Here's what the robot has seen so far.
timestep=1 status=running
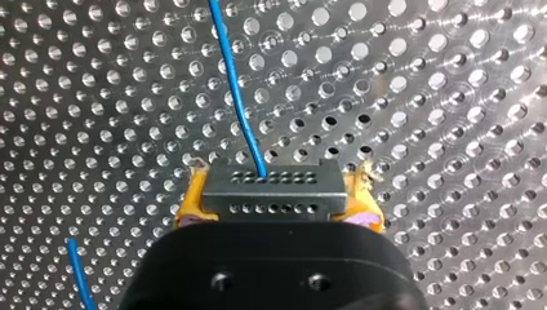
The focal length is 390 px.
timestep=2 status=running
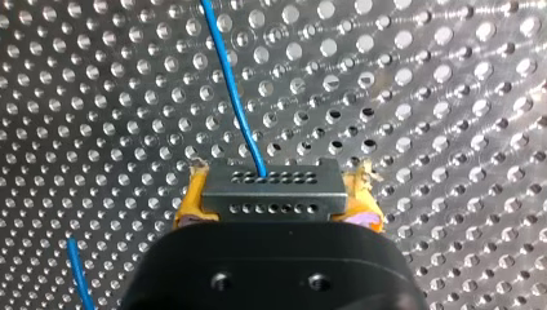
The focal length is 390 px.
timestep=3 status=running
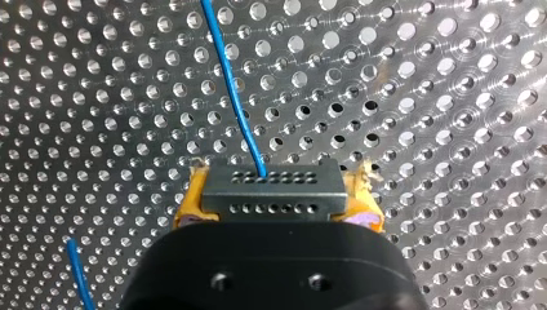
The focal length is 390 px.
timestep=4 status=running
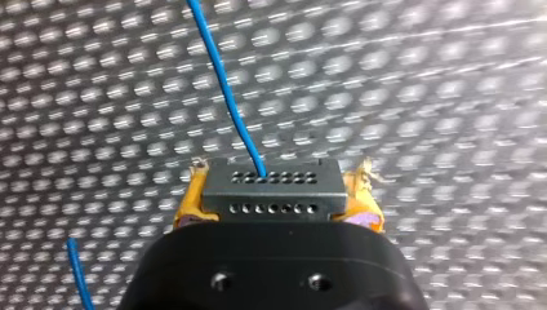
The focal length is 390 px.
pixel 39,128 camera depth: 10.9 inches
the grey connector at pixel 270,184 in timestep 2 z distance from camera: 4.8 inches
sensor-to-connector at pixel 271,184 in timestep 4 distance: 4.8 inches
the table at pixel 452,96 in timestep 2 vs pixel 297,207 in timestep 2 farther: The table at pixel 452,96 in timestep 2
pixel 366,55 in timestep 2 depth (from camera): 8.5 inches
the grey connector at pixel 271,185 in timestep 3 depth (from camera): 4.8 inches
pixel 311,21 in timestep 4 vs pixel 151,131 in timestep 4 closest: Pixel 311,21 in timestep 4
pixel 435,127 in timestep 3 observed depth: 8.7 inches
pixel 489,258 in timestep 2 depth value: 9.6 inches
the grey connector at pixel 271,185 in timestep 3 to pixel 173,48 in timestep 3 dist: 6.2 inches
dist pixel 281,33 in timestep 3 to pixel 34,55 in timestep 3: 7.1 inches
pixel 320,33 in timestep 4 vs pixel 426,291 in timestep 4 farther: Pixel 426,291 in timestep 4
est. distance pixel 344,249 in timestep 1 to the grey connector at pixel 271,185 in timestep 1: 1.7 inches
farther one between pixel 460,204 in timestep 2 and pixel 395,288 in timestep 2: Pixel 460,204 in timestep 2
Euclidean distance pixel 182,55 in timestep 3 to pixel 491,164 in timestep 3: 7.7 inches
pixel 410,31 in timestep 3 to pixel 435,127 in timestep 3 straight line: 2.2 inches
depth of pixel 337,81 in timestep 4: 8.7 inches
